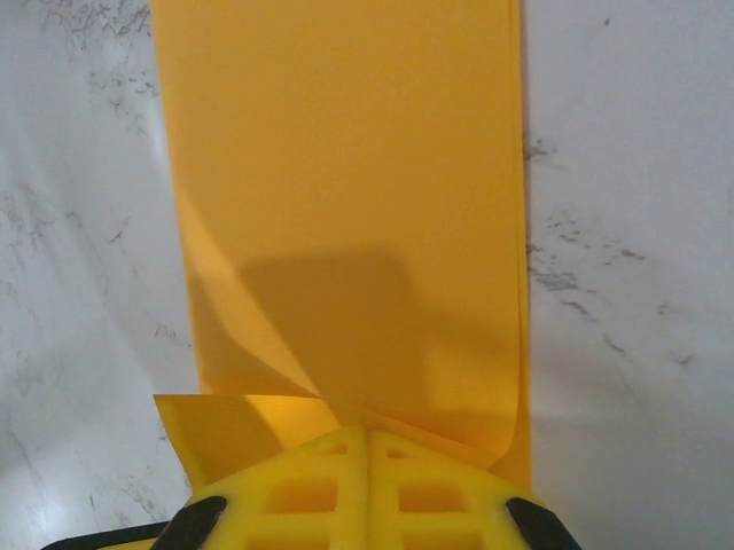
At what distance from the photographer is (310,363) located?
10.2cm

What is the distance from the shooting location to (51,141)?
0.192 m

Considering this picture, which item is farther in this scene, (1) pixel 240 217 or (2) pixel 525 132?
(1) pixel 240 217

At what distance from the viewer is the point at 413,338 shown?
8.2 cm

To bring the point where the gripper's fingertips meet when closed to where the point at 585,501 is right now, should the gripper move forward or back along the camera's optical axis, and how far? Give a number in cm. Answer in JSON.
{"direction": "back", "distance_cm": 2.6}

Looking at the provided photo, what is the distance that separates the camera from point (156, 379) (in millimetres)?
158

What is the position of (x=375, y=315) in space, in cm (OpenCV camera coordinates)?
(0.2, 0.7, 8.7)

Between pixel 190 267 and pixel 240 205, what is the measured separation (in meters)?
0.031

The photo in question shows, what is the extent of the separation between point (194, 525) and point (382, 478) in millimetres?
27

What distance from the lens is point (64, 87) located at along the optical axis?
0.173 m

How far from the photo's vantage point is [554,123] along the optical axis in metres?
0.062

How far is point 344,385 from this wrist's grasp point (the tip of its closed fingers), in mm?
15

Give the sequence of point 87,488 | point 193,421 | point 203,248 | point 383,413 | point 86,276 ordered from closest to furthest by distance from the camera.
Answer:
point 383,413, point 203,248, point 193,421, point 86,276, point 87,488

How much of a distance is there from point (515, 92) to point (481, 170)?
0.039 feet

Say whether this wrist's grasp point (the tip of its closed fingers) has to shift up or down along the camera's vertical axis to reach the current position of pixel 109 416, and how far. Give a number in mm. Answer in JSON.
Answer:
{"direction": "down", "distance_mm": 24}

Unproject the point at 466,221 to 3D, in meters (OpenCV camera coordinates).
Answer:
(0.016, -0.009, 0.072)

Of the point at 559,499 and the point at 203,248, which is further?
the point at 203,248

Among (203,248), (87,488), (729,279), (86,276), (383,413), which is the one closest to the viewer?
(729,279)

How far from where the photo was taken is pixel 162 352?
15.2 cm

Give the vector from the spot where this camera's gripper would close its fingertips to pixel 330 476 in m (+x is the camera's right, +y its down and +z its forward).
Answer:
(-0.006, -0.005, -0.023)

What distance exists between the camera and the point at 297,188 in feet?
0.311

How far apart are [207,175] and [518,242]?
0.268ft

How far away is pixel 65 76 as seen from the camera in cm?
17.1

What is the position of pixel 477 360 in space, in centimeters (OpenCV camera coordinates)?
(1.8, 1.4, 7.5)

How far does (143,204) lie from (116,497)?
0.479 ft

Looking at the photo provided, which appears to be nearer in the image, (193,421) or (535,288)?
(535,288)

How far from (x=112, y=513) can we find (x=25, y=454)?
0.163m
